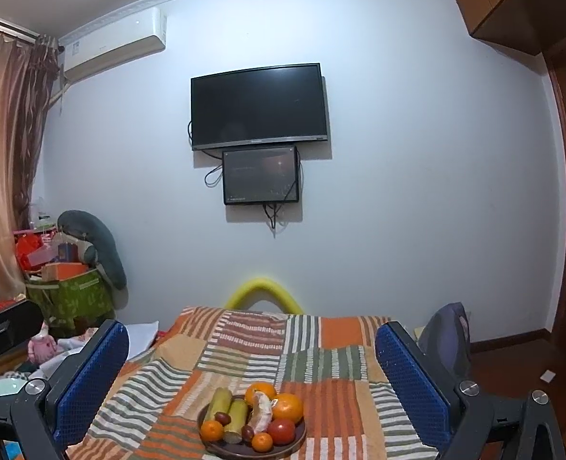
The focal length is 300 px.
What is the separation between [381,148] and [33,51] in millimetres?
2546

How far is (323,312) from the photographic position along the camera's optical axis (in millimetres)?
1597

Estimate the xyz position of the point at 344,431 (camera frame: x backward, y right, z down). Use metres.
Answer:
(-0.432, 0.121, 0.354)

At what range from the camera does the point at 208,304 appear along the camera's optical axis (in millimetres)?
1656

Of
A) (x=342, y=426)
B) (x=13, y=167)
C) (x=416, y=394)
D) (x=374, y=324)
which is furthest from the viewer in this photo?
(x=13, y=167)

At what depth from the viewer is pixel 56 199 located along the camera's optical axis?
5.593 feet

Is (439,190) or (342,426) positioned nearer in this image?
(342,426)

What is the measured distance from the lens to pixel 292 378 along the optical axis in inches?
24.39

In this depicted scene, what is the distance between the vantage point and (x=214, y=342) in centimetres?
74.1

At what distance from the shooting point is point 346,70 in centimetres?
145.8

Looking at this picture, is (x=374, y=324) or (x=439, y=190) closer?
(x=374, y=324)

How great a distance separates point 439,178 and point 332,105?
2.316 ft

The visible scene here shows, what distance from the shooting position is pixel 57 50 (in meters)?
1.53

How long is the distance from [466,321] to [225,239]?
142.8cm

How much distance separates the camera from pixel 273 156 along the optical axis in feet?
4.81

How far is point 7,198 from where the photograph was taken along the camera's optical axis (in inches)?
52.12

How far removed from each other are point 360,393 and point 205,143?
4.519 feet

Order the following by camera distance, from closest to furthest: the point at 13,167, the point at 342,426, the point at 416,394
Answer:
the point at 416,394 < the point at 342,426 < the point at 13,167

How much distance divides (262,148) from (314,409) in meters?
1.25

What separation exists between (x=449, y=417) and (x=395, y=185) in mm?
1559

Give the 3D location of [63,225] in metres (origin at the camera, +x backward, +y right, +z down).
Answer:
(-1.556, -1.431, -0.044)

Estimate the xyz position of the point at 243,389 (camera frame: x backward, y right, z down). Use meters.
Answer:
(-0.580, -0.080, 0.350)

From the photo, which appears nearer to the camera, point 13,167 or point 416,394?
point 416,394
